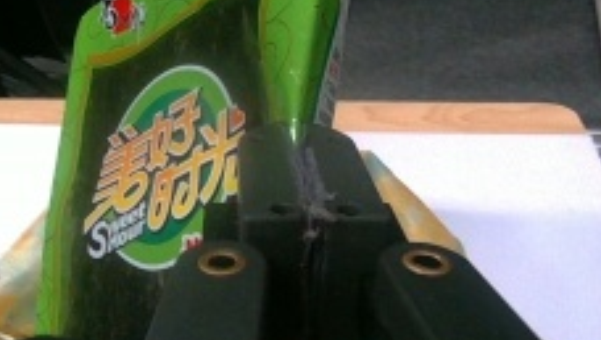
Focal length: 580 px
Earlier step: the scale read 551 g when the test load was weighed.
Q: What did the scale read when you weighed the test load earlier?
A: 551 g
Q: I need to know: is pixel (283, 177) over 0.05 m from the camera? (Y/N)
A: Y
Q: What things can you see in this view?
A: Green packet, dark gripper, white surface, pale yellow patterned item
Q: What is the depth value of pixel (259, 83)? [m]
A: Approximately 0.120 m.
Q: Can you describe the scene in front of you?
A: A shiny green packet with yellow Chinese characters and the words "Sweet Hour" stands just beyond my dark gripper. Behind it is a white surface with a light wood-coloured edge, and the background further back is dark grey. Something with a pale yellow pattern is partly hidden behind the packet and the gripper.
Q: What's the range from the camera to pixel (533, 119)? [m]
A: Looks like 0.468 m.
Q: Report the depth difference of pixel (14, 156) with respect to the green snack packet near (204, 96). [m]
A: It's 0.361 m farther away.
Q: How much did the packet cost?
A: Can't tell from the photo
